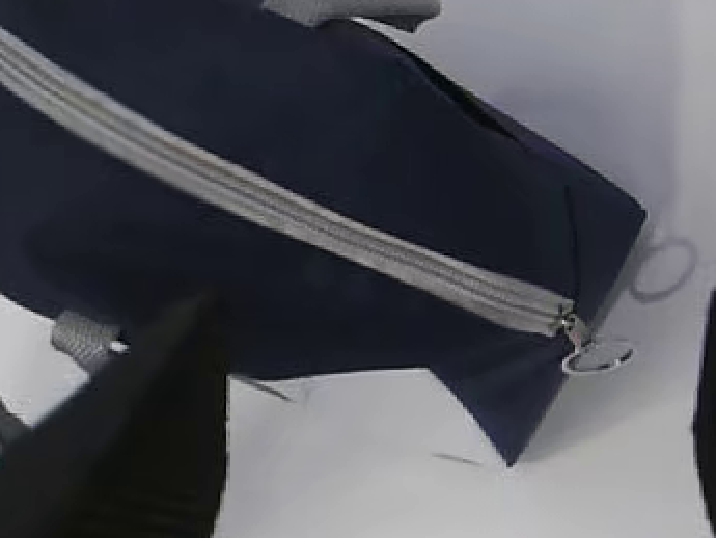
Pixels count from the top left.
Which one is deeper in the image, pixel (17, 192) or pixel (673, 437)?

Pixel (673, 437)

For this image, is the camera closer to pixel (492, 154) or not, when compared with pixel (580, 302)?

Yes

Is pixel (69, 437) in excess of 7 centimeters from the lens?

Yes

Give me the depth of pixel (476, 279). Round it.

33 centimeters

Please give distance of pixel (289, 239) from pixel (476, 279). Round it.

6 centimeters

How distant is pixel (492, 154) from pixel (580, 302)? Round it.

8 centimeters

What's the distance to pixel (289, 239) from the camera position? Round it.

32 centimeters

